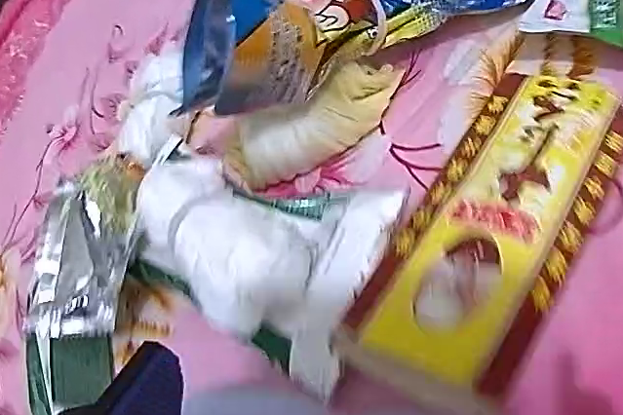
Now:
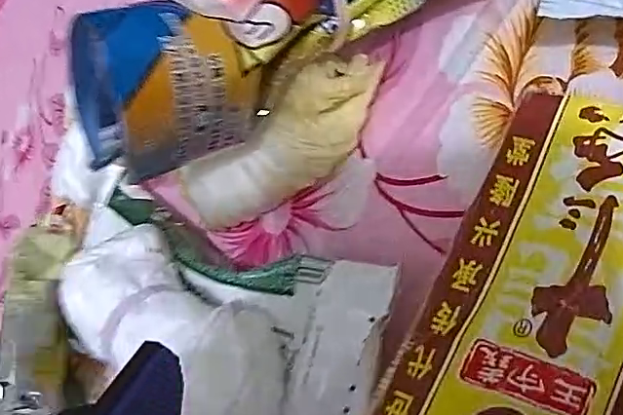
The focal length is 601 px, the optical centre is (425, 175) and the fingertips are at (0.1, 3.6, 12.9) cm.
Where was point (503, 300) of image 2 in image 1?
[479, 179]
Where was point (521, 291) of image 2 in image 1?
[490, 170]
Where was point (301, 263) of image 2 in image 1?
[330, 196]
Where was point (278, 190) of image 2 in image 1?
[315, 152]
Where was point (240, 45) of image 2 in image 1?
[315, 26]
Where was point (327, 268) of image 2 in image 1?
[351, 196]
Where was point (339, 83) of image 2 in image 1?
[371, 78]
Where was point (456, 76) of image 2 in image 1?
[457, 79]
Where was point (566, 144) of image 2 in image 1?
[527, 99]
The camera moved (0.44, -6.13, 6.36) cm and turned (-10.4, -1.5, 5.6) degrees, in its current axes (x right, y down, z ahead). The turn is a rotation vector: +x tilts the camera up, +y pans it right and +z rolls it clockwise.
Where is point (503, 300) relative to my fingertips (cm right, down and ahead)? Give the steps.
In image 1: (479, 179)
Lens distortion: small
With the camera's turn undone = (479, 179) rotated by (10.4, 1.5, -5.6) degrees = (491, 63)
Disparity in y = 63 − 300 = -237 px
Pixels from centre = 63 − 175 = -112 px
Depth = (focal length × move down − pixels from centre × move ahead) ÷ disparity = (601 × (-6.13) − (-112) × 6.36) ÷ (-237) = (-3684.13 − (-712.32)) ÷ (-237) = -2971.81 ÷ (-237) = 12.5 cm
Right of the camera = (x − centre x) × depth ÷ focal length = (503 − 425) × 12.5 ÷ 601 = 1.6 cm
Down from the camera = (y − centre y) × depth ÷ focal length = (300 − 175) × 12.5 ÷ 601 = 2.6 cm
From the fingertips = (right, down, depth) − fingertips = (1.6, 2.6, 12.5) − (0.1, 3.6, 12.9) = (1.5, -1.0, -0.4) cm
Between the fingers? maybe
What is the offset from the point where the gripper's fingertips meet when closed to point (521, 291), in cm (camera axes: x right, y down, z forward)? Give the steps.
In image 1: (490, 170)
Lens distortion: small
With the camera's turn undone = (490, 170) rotated by (10.4, 1.5, -5.6) degrees = (501, 52)
Disparity in y = 52 − 291 = -239 px
Pixels from centre = 52 − 175 = -123 px
Depth = (focal length × move down − pixels from centre × move ahead) ÷ disparity = (601 × (-6.13) − (-123) × 6.36) ÷ (-239) = (-3684.13 − (-782.28)) ÷ (-239) = -2901.85 ÷ (-239) = 12.1 cm
Right of the camera = (x − centre x) × depth ÷ focal length = (521 − 425) × 12.1 ÷ 601 = 1.9 cm
Down from the camera = (y − centre y) × depth ÷ focal length = (291 − 175) × 12.1 ÷ 601 = 2.3 cm
From the fingertips = (right, down, depth) − fingertips = (1.9, 2.3, 12.1) − (0.1, 3.6, 12.9) = (1.8, -1.3, -0.8) cm
Between the fingers? maybe
